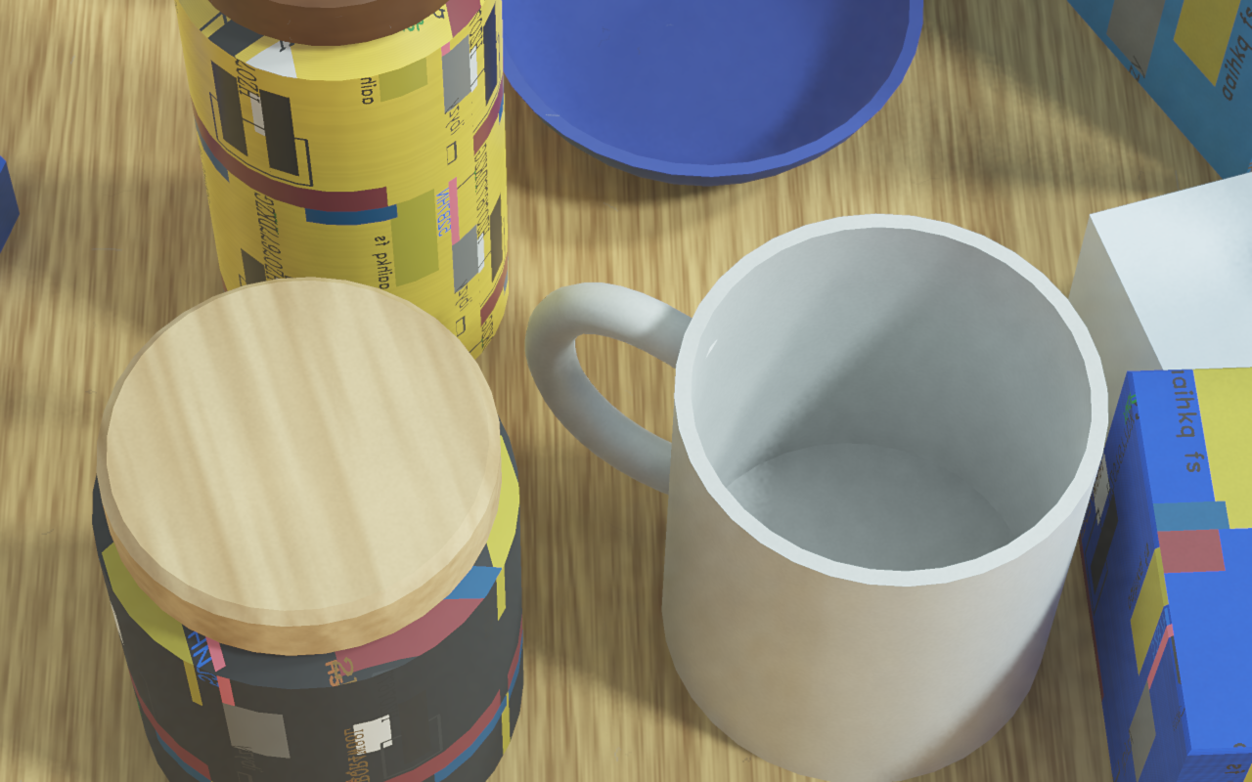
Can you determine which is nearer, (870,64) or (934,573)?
(934,573)

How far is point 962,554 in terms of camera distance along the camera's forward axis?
650mm

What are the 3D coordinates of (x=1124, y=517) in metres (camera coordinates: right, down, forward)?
(0.096, 0.024, 0.607)

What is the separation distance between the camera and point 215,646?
21.51 inches

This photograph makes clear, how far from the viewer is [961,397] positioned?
2.082 feet

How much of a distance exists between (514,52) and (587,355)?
7.0 centimetres

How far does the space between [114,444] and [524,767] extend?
0.408 ft

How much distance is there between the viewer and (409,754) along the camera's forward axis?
0.580 meters

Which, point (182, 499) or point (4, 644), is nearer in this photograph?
point (182, 499)

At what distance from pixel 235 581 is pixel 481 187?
0.391 feet

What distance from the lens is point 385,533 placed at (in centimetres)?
54.0

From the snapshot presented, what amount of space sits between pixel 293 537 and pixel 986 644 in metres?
0.134

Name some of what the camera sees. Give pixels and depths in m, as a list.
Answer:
- mug [859, 459]: 0.661 m

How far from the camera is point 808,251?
0.596m

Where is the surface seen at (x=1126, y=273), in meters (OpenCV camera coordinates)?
(0.100, -0.024, 0.633)

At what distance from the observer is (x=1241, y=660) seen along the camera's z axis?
567 millimetres

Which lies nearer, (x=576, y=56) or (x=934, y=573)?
(x=934, y=573)

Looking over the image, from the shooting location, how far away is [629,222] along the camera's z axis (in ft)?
2.282
